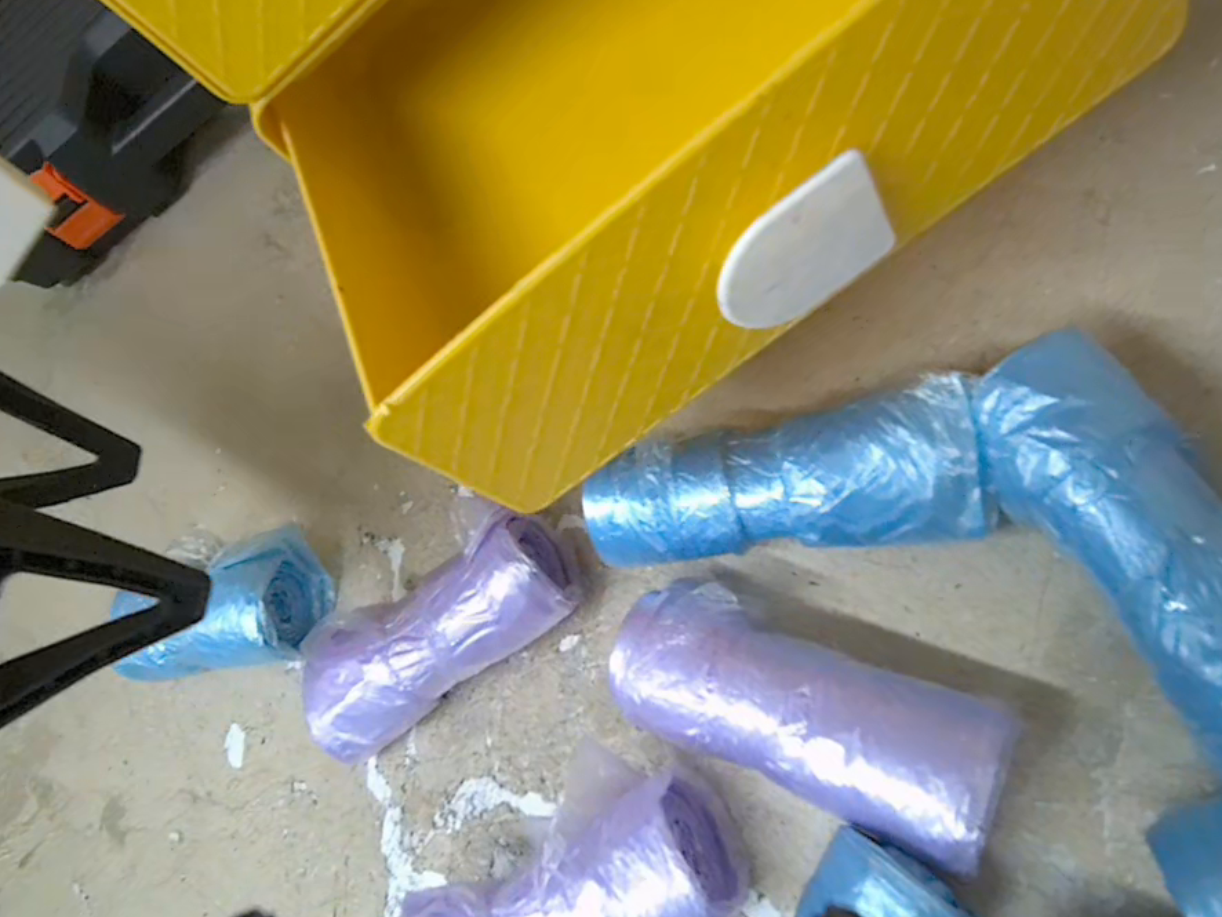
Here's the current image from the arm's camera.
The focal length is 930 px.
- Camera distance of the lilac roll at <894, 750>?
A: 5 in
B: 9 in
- B
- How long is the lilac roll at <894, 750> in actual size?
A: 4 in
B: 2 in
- A
